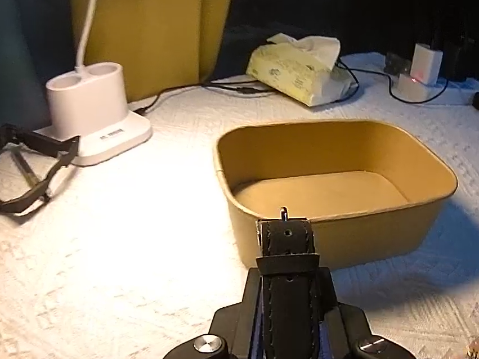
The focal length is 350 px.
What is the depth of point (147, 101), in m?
0.425
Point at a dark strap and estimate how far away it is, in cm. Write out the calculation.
Pixel: (290, 291)
Edge pixels: (262, 304), (319, 302)
Span in the image = sqrt((319 - 262)^2 + (304 - 302)^2) = 57 px
True span: about 1.6 cm
Depth = focal length * true span / span in the image = 350 * 1.6 / 57 = 9.8 cm
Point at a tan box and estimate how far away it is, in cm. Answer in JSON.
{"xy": [371, 190], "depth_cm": 29.5}
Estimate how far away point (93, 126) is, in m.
0.323
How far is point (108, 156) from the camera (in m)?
0.308
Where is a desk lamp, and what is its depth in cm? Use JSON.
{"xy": [86, 98], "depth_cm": 30.4}
